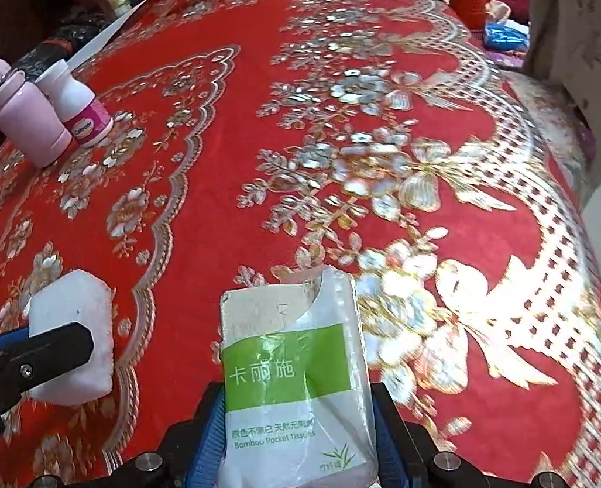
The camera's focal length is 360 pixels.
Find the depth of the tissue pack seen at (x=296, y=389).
10 cm
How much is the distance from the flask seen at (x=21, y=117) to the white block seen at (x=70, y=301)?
33 cm
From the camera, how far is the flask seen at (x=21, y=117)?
31 cm
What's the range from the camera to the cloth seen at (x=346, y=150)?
24 cm
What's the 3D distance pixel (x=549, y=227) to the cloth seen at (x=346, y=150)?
14 cm
